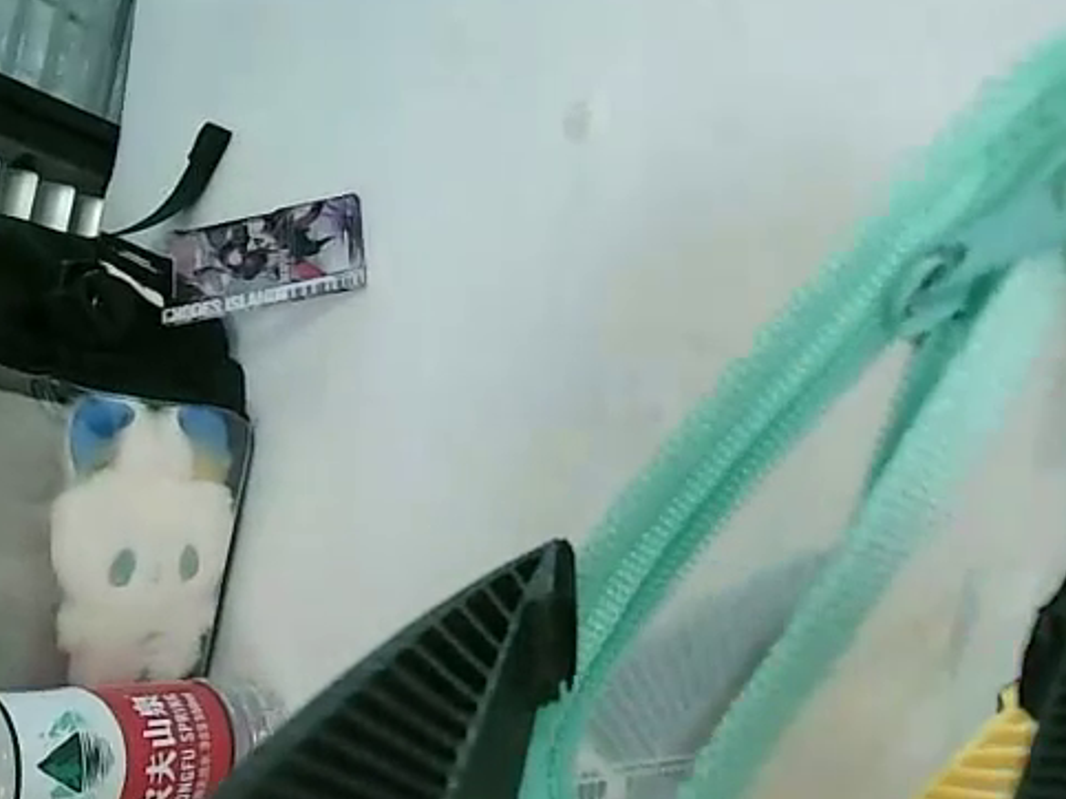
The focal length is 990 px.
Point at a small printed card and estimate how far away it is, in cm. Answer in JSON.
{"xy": [290, 252], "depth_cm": 47.4}
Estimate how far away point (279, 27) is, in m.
0.536
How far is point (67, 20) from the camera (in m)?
0.606
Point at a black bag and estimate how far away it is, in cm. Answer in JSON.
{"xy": [73, 429], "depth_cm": 41.9}
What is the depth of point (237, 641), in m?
0.482
